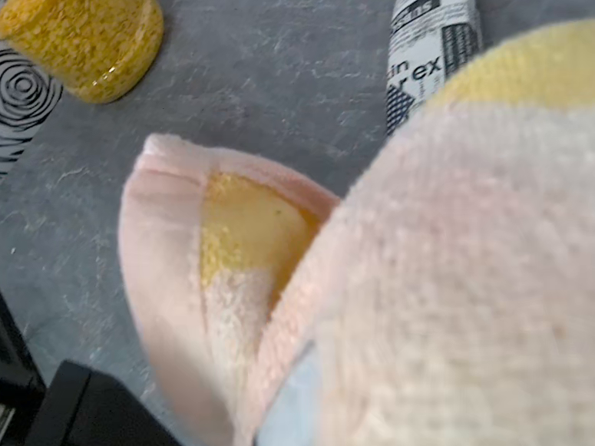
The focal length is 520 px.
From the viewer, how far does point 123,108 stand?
0.56 metres

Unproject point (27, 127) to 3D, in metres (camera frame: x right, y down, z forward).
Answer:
(-0.365, -0.122, 0.695)

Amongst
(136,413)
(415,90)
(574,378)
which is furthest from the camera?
(415,90)

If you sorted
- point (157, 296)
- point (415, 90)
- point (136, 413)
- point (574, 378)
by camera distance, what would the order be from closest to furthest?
point (574, 378)
point (157, 296)
point (136, 413)
point (415, 90)

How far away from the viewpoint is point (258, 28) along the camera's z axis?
1.587ft

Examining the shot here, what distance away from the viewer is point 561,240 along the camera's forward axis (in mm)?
53

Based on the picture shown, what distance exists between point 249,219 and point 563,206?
2.48 inches

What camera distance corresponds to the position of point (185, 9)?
1.856 ft

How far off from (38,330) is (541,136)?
0.52 meters

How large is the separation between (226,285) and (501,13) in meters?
0.32

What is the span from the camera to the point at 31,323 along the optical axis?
50.4cm

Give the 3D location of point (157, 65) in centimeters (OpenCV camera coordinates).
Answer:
(-15.2, -16.0, 55.2)

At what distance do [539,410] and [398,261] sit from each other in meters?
0.02

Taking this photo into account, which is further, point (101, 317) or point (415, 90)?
point (101, 317)

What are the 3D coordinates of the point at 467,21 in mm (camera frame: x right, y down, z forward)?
(107, -119, 314)

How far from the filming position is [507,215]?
0.06 metres

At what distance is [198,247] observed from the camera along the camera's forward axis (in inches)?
4.07

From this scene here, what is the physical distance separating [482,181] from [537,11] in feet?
1.07

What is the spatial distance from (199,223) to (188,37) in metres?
0.48

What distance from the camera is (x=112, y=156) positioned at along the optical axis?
1.753ft

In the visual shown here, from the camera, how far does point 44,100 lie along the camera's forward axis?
0.69 meters

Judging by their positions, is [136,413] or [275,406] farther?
[136,413]

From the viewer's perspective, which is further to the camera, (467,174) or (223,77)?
(223,77)
